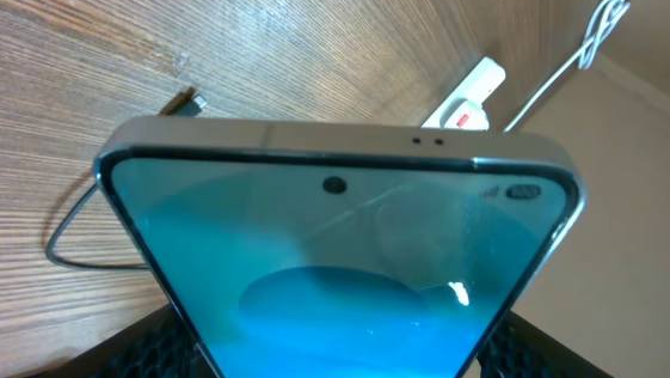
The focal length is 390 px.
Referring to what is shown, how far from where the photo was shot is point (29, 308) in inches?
12.13

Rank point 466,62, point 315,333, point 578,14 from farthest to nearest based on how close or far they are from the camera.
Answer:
point 578,14
point 466,62
point 315,333

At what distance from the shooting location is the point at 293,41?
276 millimetres

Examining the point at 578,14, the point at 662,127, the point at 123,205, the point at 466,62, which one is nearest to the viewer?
the point at 123,205

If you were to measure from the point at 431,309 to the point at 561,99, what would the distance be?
2.859 feet

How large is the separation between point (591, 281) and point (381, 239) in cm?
86.4

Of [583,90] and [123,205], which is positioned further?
[583,90]

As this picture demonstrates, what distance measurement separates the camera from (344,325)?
81mm

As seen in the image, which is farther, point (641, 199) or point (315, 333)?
point (641, 199)

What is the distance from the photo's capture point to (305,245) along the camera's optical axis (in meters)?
0.066

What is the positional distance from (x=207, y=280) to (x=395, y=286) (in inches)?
1.39

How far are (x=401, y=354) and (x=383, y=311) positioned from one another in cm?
1.8

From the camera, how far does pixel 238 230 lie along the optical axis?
0.064 meters

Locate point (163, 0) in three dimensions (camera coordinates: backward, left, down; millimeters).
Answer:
(-203, 91, -99)

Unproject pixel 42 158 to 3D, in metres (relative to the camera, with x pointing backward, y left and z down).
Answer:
(-0.226, 0.169, -0.018)

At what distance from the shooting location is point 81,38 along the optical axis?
194 mm

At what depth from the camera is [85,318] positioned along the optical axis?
0.363 m

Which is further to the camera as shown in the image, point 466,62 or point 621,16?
point 621,16

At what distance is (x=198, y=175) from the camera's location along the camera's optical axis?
2.24 inches

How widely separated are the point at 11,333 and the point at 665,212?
957 mm

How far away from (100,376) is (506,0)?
47.8cm

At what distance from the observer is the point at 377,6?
30.2 centimetres

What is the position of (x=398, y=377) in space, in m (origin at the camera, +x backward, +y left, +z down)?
(-0.097, -0.016, 0.047)
